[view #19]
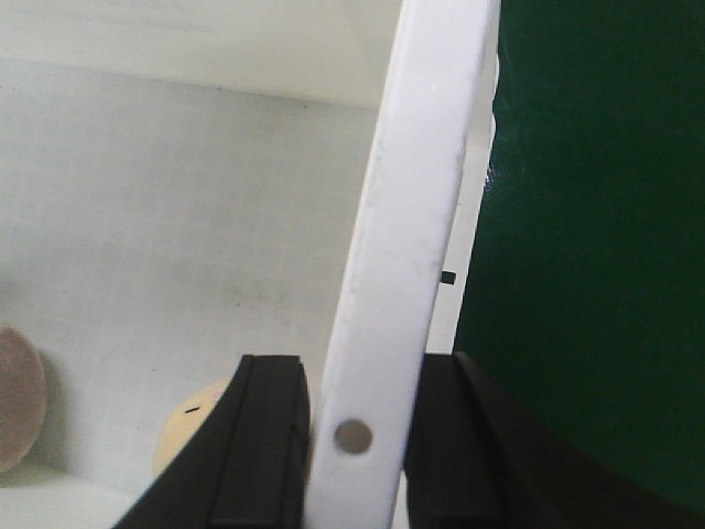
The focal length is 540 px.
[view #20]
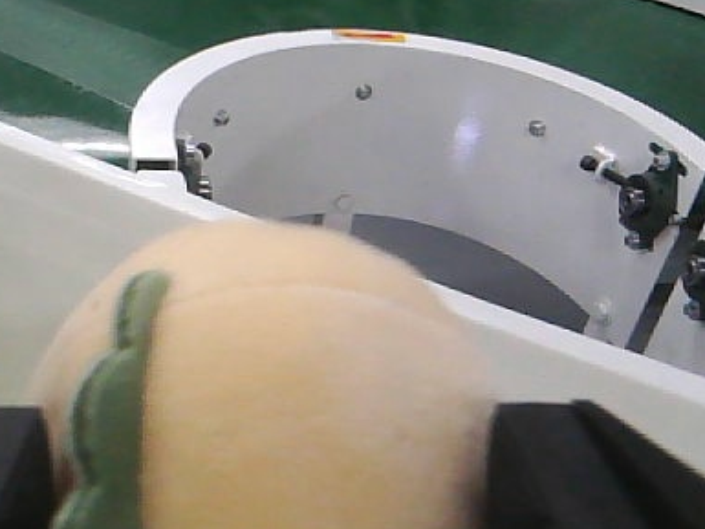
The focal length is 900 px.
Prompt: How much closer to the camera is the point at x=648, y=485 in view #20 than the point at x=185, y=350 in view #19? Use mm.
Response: 252 millimetres.

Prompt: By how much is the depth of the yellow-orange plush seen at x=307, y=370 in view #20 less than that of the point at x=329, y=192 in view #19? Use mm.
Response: 239 millimetres.

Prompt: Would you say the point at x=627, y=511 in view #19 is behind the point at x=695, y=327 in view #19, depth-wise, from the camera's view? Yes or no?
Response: No.

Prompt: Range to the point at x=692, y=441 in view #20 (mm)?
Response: About 318 millimetres.

